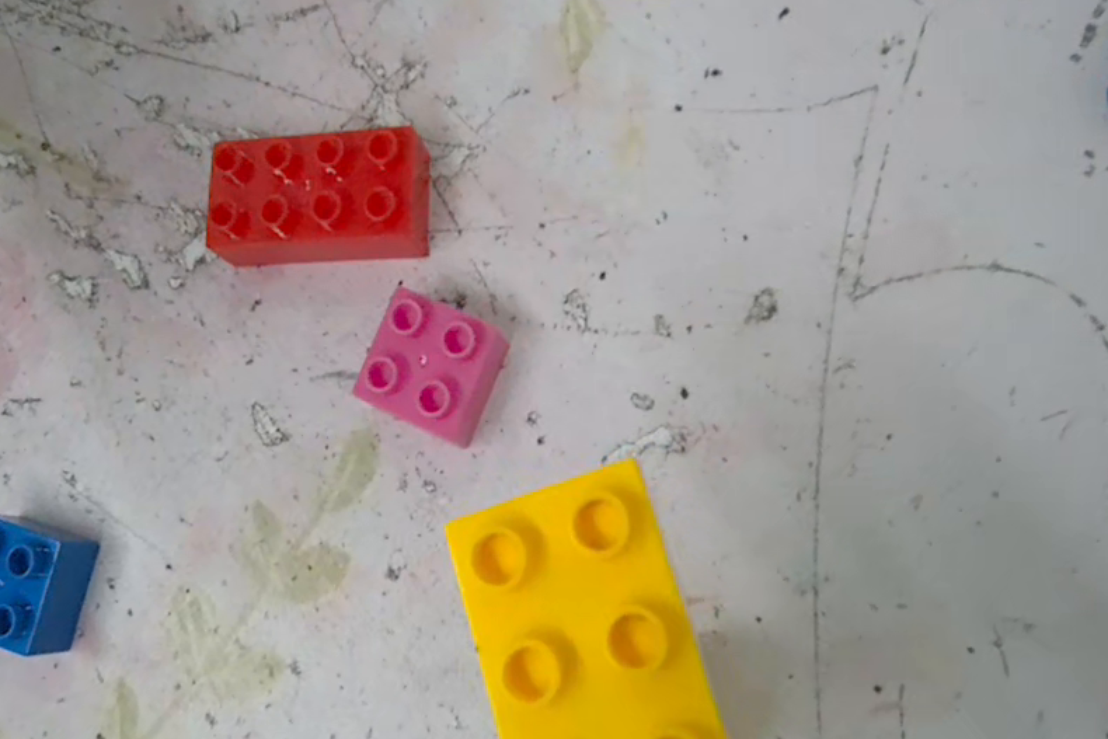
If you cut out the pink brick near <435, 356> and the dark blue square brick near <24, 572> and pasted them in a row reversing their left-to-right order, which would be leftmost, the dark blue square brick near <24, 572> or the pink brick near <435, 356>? The pink brick
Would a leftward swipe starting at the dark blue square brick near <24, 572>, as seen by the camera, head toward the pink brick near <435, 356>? No
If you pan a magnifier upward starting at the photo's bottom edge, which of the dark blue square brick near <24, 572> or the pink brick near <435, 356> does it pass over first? The dark blue square brick
